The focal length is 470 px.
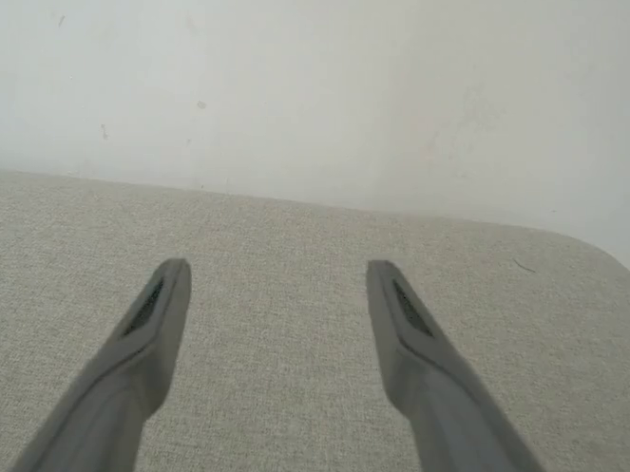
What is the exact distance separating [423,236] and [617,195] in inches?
11.32

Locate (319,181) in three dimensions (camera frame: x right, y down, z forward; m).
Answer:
(0.004, -0.065, 0.569)

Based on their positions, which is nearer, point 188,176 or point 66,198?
point 66,198

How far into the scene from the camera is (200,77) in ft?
1.639

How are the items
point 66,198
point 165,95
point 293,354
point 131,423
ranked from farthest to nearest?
point 165,95
point 66,198
point 293,354
point 131,423

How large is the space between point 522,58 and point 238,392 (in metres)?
0.418

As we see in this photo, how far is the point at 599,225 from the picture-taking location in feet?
1.914

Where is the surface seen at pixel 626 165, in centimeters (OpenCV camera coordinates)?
(34.2, -7.8, 53.4)

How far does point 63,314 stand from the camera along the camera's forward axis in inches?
11.13

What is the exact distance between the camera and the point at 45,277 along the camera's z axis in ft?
1.005

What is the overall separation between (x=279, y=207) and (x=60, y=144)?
0.326m

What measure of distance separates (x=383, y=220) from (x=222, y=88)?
0.759ft

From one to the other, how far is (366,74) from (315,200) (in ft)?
0.544

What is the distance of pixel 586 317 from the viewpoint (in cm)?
36.6

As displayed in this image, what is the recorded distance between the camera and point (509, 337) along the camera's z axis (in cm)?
32.9

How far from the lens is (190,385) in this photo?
25.7 centimetres

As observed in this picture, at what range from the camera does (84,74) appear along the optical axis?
1.658 ft

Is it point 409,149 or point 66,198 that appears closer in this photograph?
point 66,198

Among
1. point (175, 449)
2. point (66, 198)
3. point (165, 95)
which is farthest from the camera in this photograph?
point (165, 95)

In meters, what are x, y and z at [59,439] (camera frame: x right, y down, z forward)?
(-0.037, 0.030, 0.066)

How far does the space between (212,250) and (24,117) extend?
367 millimetres

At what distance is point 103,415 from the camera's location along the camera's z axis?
7.2 cm

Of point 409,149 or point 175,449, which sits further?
point 409,149
